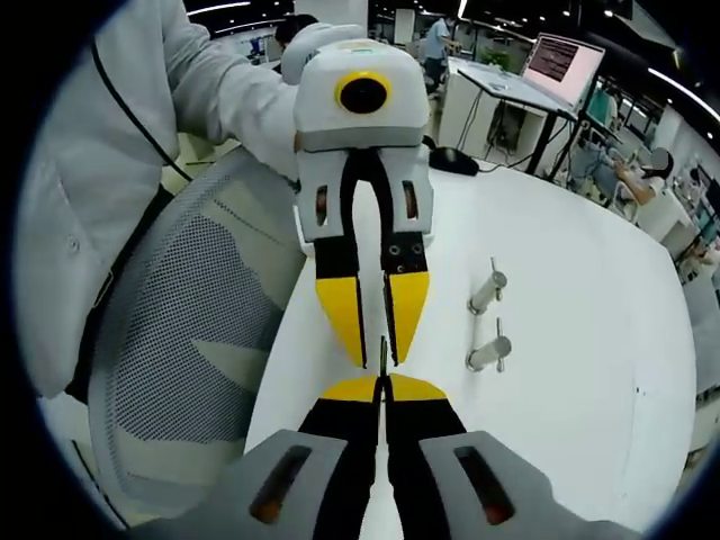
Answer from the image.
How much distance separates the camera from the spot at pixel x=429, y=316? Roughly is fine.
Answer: ~262 millimeters
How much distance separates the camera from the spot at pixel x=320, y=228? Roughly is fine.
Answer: ~125 millimeters
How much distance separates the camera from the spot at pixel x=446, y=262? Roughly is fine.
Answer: ~302 millimeters
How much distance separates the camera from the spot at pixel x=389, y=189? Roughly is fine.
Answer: ~129 millimeters
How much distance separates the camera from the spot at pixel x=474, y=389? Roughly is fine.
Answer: ~215 millimeters
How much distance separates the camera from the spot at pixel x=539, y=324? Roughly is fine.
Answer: ~251 millimeters
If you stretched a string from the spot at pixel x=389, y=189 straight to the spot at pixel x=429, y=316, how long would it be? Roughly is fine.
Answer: ~174 millimeters
